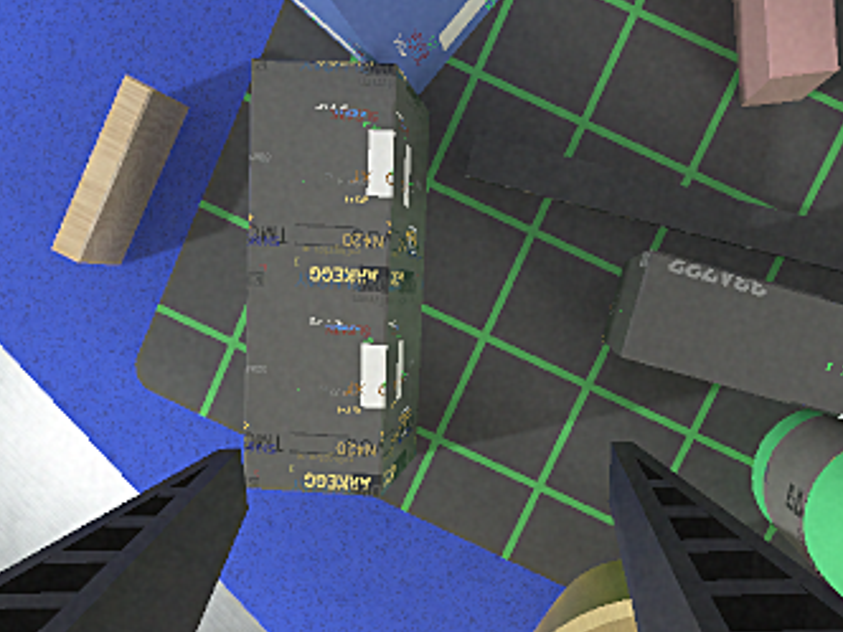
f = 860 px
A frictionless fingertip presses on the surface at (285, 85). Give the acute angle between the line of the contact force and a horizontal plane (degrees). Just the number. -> 90
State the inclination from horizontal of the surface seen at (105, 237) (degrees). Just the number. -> 89
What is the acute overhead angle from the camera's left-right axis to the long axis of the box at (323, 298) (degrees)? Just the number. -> 87
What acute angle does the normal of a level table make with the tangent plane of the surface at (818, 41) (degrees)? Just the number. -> 90
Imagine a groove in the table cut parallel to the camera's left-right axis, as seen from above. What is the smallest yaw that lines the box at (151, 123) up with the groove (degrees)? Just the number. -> 64
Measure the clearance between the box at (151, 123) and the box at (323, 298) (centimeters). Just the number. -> 4
